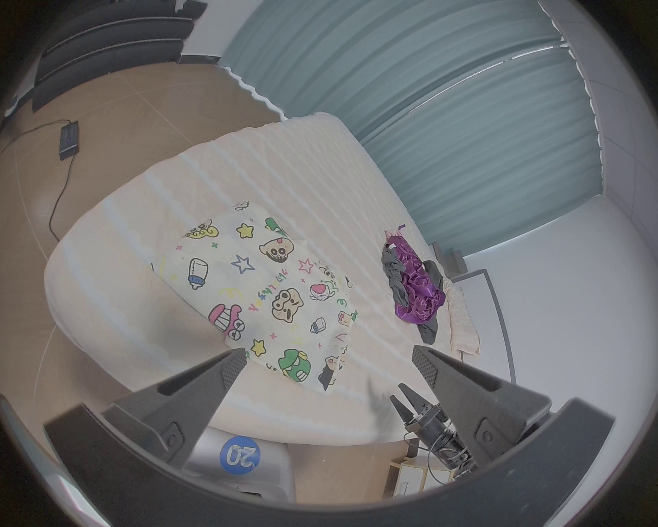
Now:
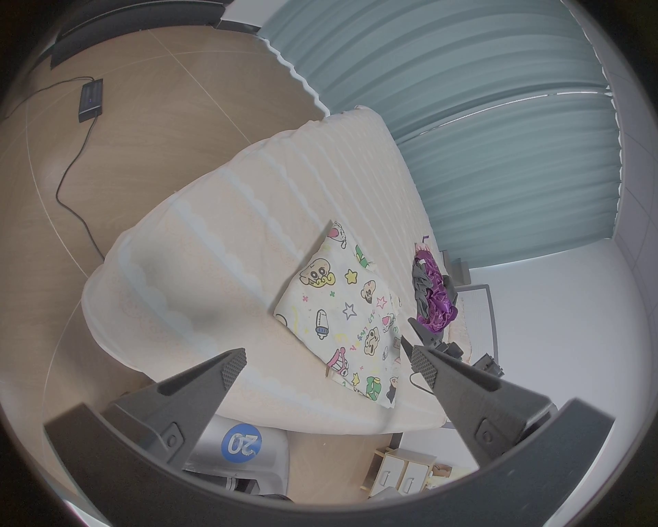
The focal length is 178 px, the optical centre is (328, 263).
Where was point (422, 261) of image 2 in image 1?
[391, 246]
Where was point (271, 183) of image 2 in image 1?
[182, 175]
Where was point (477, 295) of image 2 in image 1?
[476, 282]
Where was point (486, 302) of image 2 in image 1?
[487, 288]
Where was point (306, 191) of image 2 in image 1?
[220, 179]
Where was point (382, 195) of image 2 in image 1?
[331, 183]
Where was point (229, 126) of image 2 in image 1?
hidden
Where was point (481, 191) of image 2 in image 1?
[458, 174]
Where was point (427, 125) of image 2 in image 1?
[390, 118]
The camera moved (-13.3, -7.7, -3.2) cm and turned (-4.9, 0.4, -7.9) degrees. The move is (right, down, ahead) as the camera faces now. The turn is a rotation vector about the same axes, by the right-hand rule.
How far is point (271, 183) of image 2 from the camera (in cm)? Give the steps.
Same point in image 1: (182, 175)
Lens distortion: too large to triangulate
Depth by eye ≈ 23.3 cm
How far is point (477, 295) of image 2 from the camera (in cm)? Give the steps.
Same point in image 1: (476, 282)
Lens distortion: too large to triangulate
Depth by eye ≈ 159.8 cm
